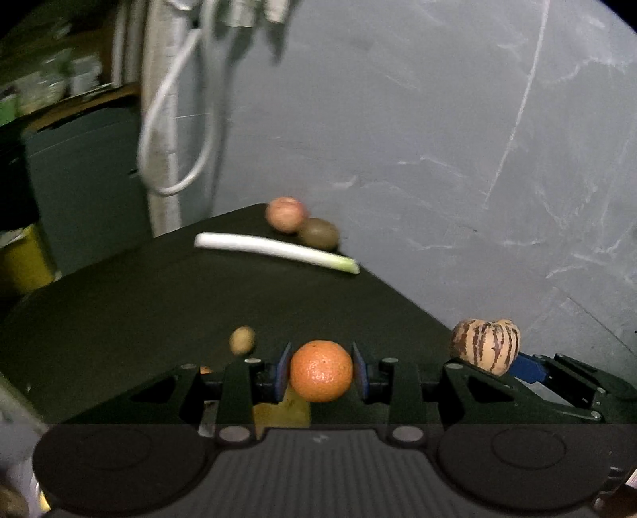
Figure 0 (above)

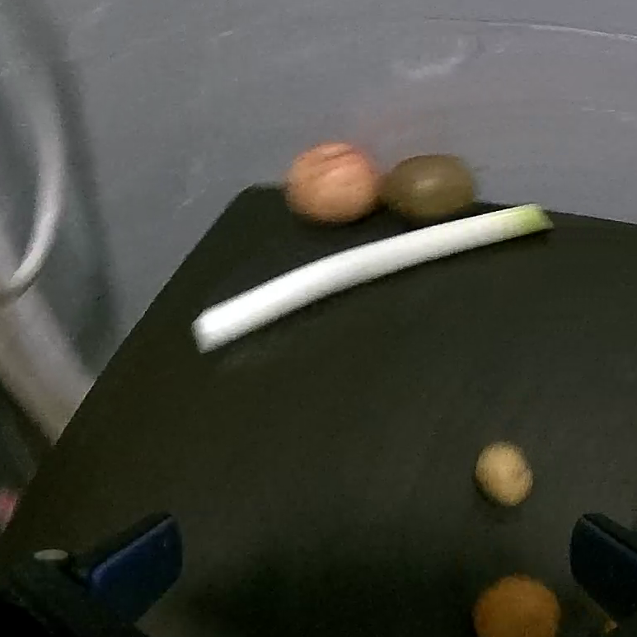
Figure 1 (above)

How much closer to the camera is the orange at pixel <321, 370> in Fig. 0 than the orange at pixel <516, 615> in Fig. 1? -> 4.1 inches
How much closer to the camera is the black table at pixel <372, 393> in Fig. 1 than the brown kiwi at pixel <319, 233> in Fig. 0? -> 3.8 inches
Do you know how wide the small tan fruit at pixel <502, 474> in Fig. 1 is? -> around 1.1 inches
